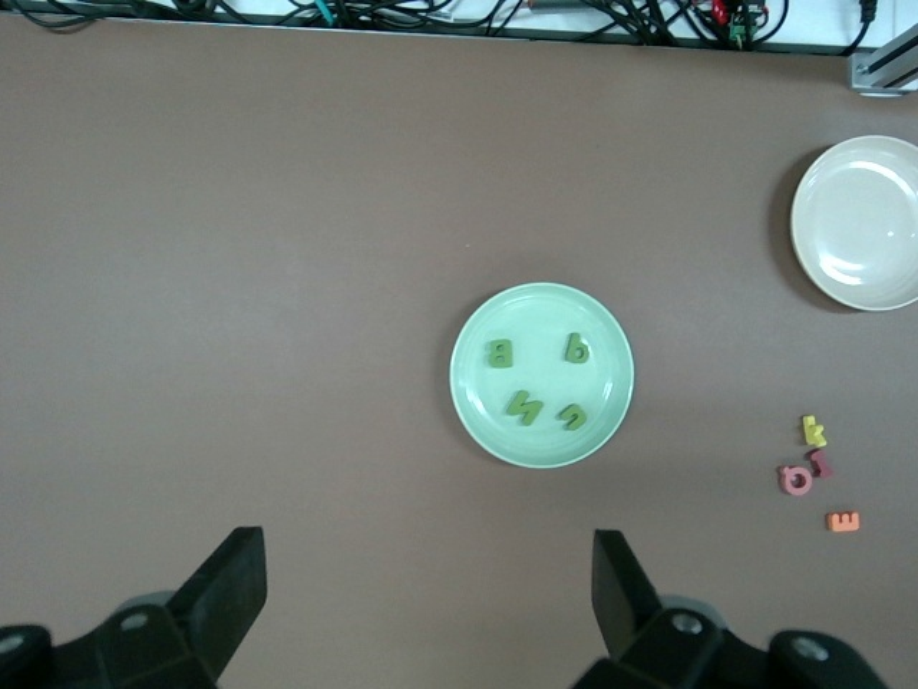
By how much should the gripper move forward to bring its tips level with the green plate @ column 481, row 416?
Around 44.4 cm to go.
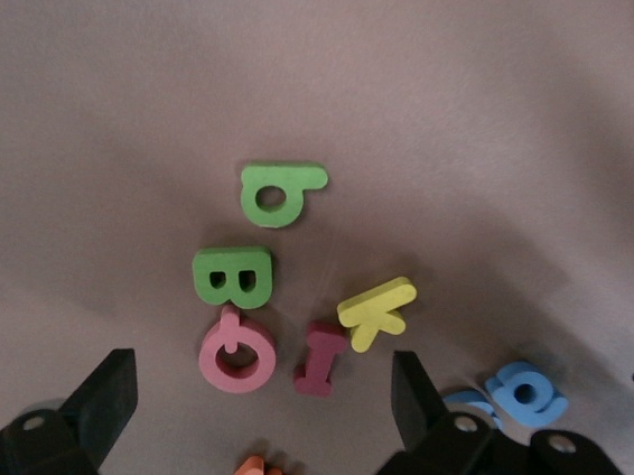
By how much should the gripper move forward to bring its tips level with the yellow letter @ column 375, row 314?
Around 1.7 cm to go.
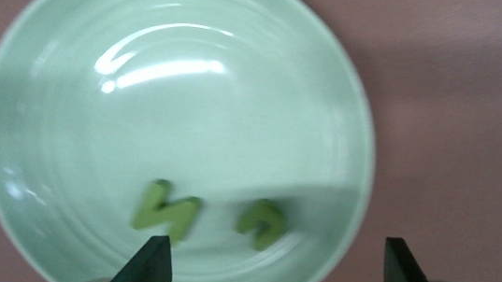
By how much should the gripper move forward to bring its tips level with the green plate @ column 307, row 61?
Around 3.5 cm to go.
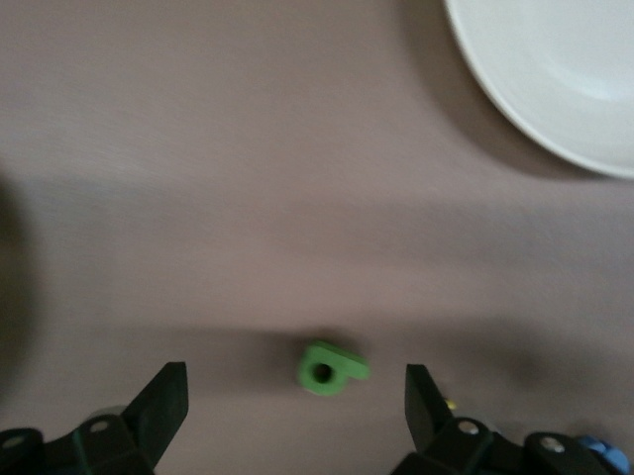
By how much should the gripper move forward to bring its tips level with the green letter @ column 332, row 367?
Around 2.7 cm to go.
